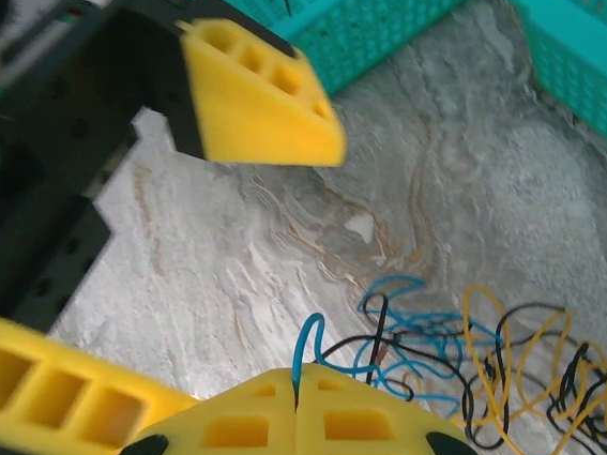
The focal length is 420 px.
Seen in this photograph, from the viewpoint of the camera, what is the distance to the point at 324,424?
6.7 cm

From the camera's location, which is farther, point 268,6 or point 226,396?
point 268,6

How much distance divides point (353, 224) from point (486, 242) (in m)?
0.084

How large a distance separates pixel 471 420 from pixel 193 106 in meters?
0.212

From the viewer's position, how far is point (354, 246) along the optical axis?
28.4 centimetres

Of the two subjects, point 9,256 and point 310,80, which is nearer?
point 9,256

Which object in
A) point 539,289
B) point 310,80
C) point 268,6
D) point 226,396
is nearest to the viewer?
point 226,396

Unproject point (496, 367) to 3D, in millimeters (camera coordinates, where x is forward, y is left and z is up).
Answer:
(231, -106, -77)

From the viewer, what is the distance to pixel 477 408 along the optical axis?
0.227 m

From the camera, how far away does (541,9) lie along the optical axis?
0.181 meters

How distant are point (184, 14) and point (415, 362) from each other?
0.213 metres

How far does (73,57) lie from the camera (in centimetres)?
11.6

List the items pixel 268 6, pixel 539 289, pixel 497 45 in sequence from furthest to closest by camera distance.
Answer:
pixel 268 6
pixel 497 45
pixel 539 289

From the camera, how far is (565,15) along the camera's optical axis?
0.577 ft

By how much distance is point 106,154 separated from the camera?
14.5cm

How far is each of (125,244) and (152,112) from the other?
136 millimetres

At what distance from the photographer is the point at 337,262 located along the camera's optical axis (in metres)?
0.284

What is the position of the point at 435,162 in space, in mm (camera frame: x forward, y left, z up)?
(286, -89, 44)

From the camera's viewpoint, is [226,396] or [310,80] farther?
[310,80]

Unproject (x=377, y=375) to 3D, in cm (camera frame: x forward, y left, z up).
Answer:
(25.0, -4.4, -8.8)

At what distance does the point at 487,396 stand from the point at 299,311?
12.1 cm

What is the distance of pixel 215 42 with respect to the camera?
13.7 centimetres

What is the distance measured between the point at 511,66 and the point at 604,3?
0.058 metres
